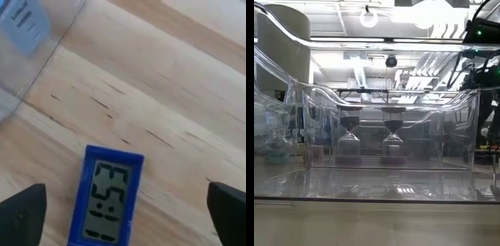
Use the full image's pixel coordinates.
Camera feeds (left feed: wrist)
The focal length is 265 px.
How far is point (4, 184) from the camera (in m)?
0.17
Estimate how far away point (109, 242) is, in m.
0.15
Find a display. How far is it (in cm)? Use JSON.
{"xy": [106, 203], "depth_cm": 15.4}
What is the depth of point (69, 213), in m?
0.17
